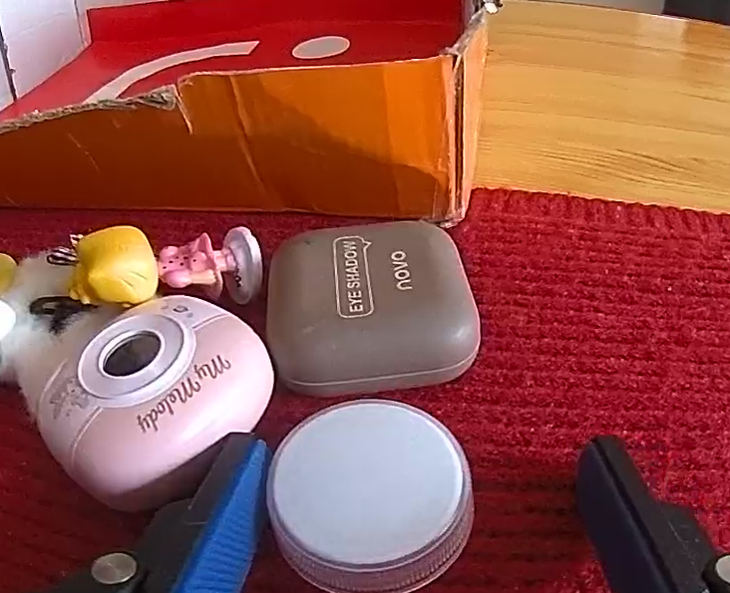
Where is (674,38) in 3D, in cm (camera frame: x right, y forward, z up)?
(21.3, 36.3, 18.2)

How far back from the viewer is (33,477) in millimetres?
127

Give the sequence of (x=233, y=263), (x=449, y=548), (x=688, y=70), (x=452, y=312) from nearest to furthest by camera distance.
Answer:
(x=449, y=548), (x=452, y=312), (x=233, y=263), (x=688, y=70)

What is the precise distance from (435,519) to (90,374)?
2.95 inches

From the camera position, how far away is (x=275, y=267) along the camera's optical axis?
0.505ft

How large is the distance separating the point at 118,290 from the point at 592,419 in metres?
0.114

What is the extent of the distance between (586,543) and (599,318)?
0.218 ft

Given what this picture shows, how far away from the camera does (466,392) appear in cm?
14.0

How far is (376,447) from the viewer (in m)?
0.112

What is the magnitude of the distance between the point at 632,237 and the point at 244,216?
12.6 cm

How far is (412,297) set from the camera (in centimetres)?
13.9

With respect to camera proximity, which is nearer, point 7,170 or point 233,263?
point 233,263

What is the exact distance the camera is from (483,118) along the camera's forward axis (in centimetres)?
26.2

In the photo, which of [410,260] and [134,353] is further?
[410,260]

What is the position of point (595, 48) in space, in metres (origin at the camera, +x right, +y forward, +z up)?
(0.139, 0.337, 0.153)

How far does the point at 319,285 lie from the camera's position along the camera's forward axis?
14.4 cm

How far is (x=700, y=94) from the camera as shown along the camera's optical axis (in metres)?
0.286

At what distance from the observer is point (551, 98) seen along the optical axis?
278mm

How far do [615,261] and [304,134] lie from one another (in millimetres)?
97

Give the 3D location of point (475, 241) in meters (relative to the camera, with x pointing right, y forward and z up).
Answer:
(0.033, 0.184, 0.017)

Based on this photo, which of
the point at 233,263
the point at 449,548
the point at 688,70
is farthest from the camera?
the point at 688,70

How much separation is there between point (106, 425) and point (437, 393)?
7.3 cm

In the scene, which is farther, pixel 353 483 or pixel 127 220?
pixel 127 220
